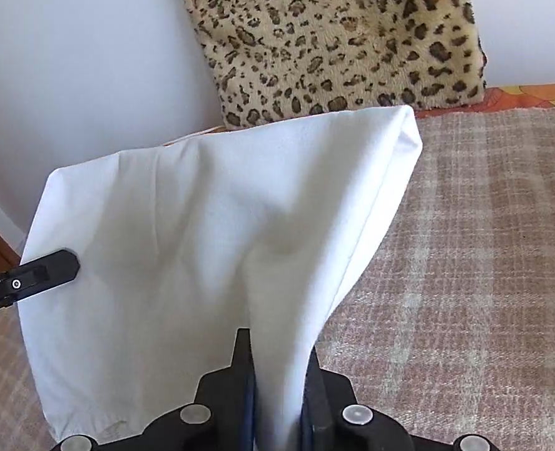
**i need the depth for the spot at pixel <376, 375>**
0.213 m

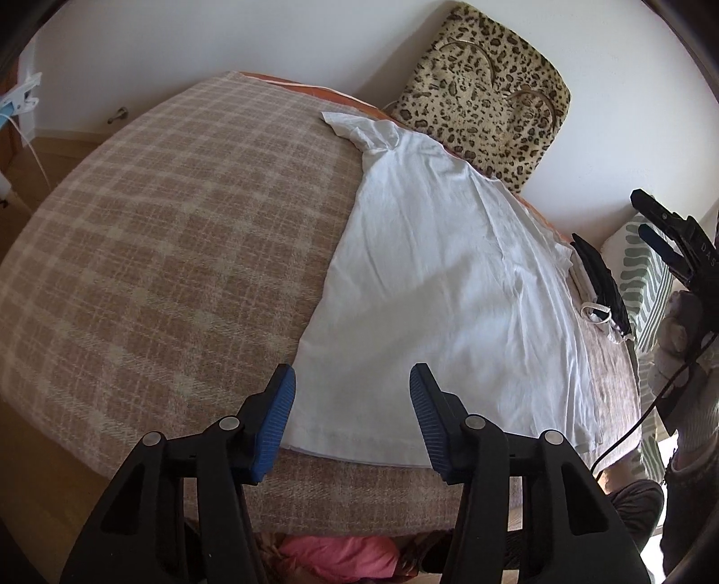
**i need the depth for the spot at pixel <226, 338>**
0.145 m

